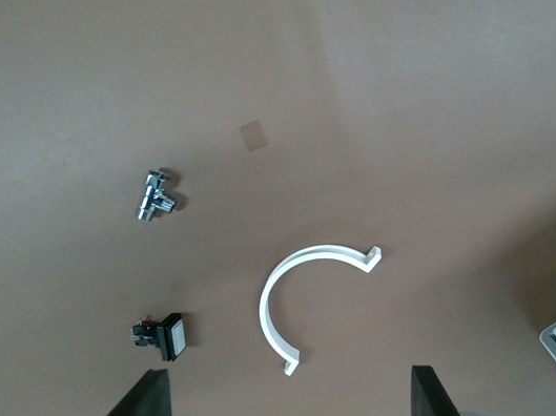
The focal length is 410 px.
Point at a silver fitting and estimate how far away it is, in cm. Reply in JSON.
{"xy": [155, 200], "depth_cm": 45.5}
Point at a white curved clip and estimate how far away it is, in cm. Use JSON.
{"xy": [323, 252], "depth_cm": 47.7}
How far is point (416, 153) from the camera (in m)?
0.450
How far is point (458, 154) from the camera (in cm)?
45.0
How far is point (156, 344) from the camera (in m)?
0.502
